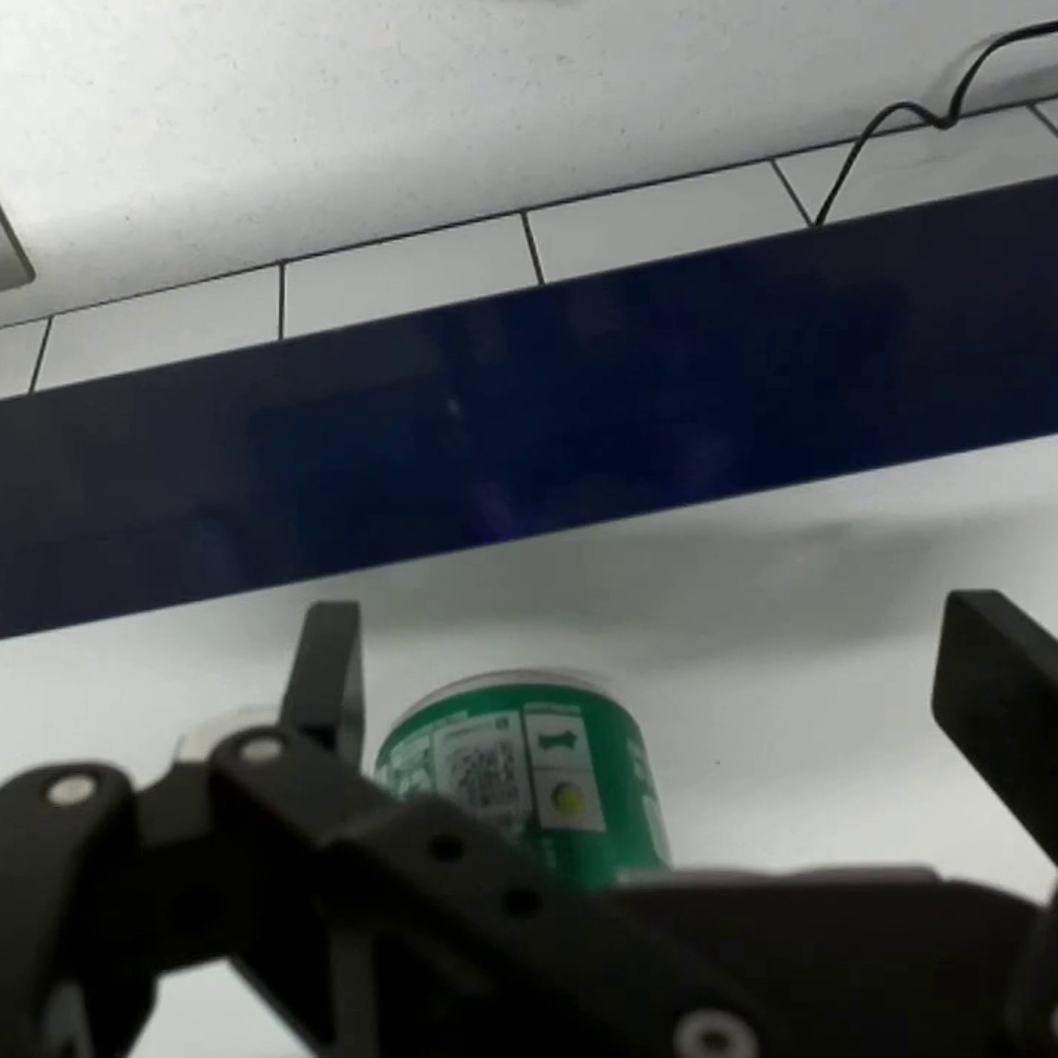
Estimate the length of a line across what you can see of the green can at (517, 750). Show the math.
Real size ≈ 5.1 cm
Edge pixels: (420, 701), (661, 823)
Size in pixels = √((661 − 420)² + (823 − 701)²) = 270 px
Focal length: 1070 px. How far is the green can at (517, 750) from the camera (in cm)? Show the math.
Depth = focal length × real size ÷ size in pixels = 1070 × 5.1 ÷ 270 = 20.2 cm
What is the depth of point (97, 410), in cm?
23.6
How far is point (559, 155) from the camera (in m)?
0.837
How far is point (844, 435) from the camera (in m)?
0.190
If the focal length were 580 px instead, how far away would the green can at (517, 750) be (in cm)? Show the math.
Depth = focal length × real size ÷ size in pixels = 580 × 5.1 ÷ 270 = 11.0 cm
